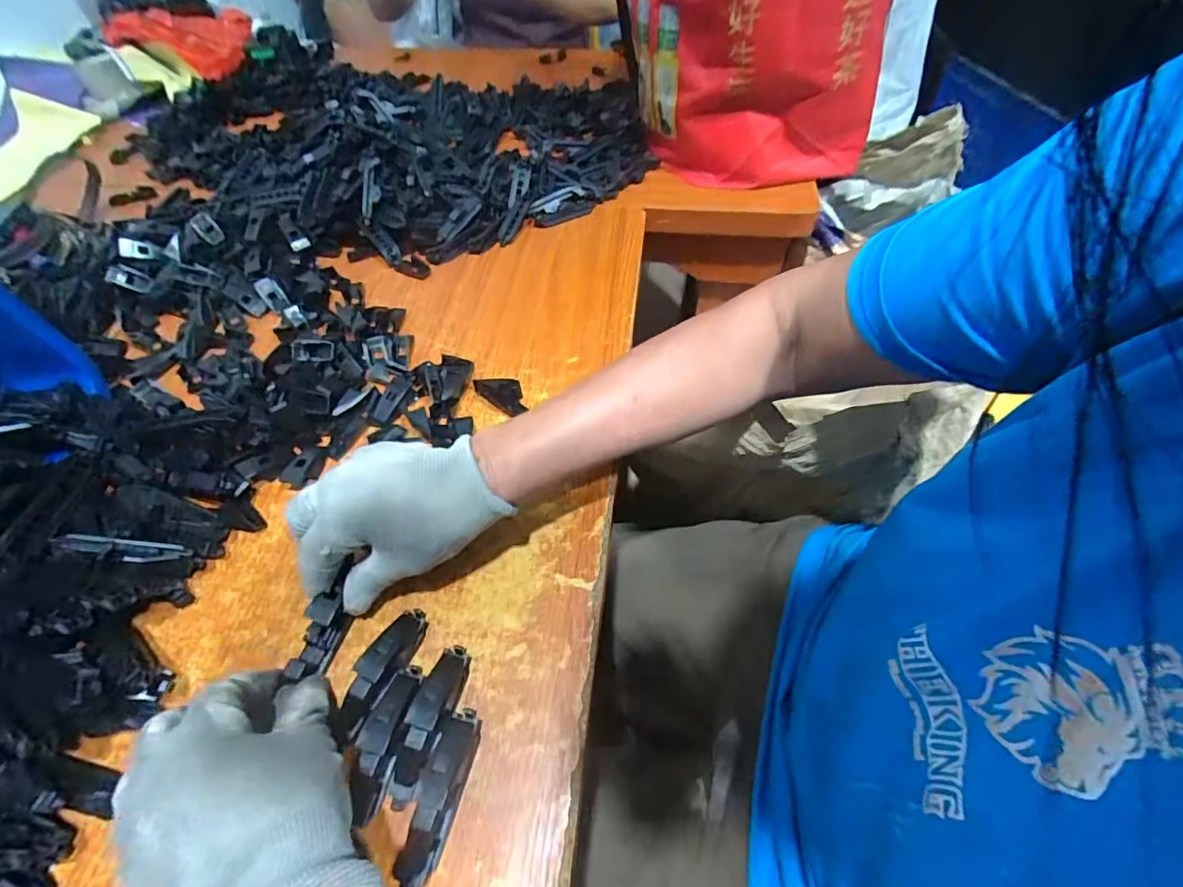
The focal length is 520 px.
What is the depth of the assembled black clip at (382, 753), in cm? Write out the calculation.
Edges: (411, 666), (357, 825)
Physical size ≈ 9.2 cm
Size in pixels = sqrt((411 - 357)^2 + (825 - 666)^2) = 168 px
Distance from the camera = focal length * physical size / size in pixels = 520 * 9.2 / 168 = 28.5 cm
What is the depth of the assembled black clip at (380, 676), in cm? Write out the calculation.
Edges: (422, 611), (339, 723)
Physical size ≈ 8.3 cm
Size in pixels = sqrt((422 - 339)^2 + (723 - 611)^2) = 139 px
Distance from the camera = focal length * physical size / size in pixels = 520 * 8.3 / 139 = 31.1 cm
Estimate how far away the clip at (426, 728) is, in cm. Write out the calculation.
Edges: (464, 649), (392, 803)
Physical size ≈ 9.6 cm
Size in pixels = sqrt((464 - 392)^2 + (803 - 649)^2) = 170 px
Distance from the camera = focal length * physical size / size in pixels = 520 * 9.6 / 170 = 29.4 cm
